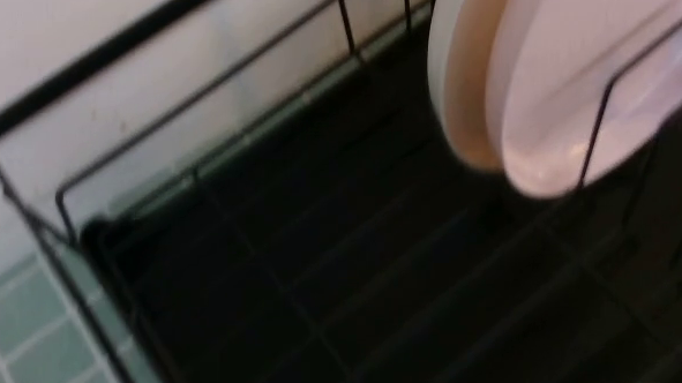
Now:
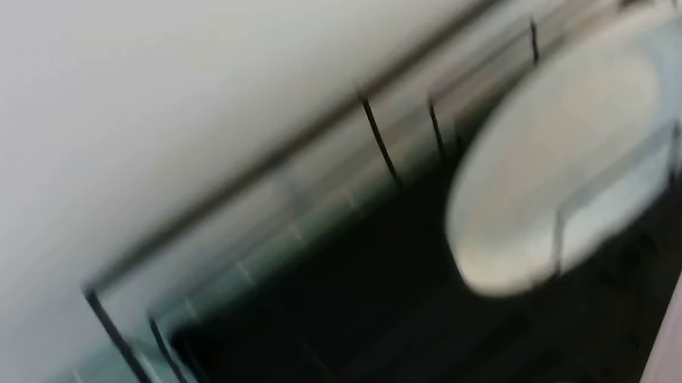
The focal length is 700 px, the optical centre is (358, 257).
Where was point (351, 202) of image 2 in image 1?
[302, 96]
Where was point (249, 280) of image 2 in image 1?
[179, 176]
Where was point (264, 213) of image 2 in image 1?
[201, 86]
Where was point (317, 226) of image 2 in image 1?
[262, 120]
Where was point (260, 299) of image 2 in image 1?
[191, 199]
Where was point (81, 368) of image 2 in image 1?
out of view
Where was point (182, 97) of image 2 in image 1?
out of view
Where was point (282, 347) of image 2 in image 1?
[214, 250]
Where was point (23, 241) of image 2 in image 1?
out of view
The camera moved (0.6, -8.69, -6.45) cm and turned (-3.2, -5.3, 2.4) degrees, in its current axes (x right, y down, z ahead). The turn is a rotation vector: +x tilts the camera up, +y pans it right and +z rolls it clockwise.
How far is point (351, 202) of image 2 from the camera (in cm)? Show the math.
In image 1: (302, 96)
Lens distortion: small
With the camera's turn undone = (302, 96) rotated by (3.2, 5.3, -2.4) degrees = (359, 56)
Parallax in y = 56 - 202 = -146 px
Pixels from centre = 56 - 257 = -201 px
Depth = (focal length * move down - pixels from centre * move ahead) / parallax = (700 * (-8.69) - (-201) * (-6.45)) / (-146) = (-6083 - 1296.45) / (-146) = -7379.45 / (-146) = 50.5 cm
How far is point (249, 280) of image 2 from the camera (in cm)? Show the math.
In image 1: (179, 176)
Lens distortion: small
With the camera's turn undone = (179, 176) rotated by (3.2, 5.3, -2.4) degrees = (241, 144)
Parallax in y = 144 - 280 = -136 px
Pixels from centre = 144 - 257 = -113 px
Depth = (focal length * move down - pixels from centre * move ahead) / parallax = (700 * (-8.69) - (-113) * (-6.45)) / (-136) = (-6083 - 728.85) / (-136) = -6811.85 / (-136) = 50.1 cm
